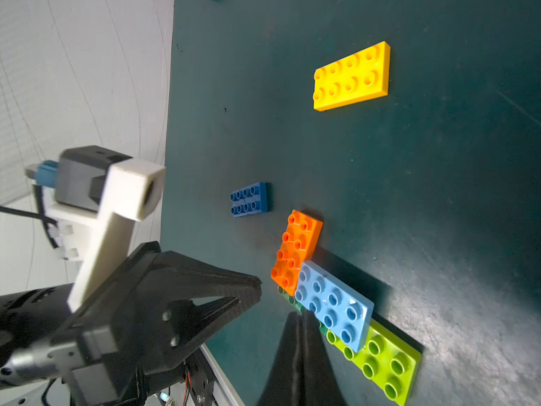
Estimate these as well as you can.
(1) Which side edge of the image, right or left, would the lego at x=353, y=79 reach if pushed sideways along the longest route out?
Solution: Left.
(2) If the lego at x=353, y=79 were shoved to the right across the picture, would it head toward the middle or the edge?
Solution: The edge.
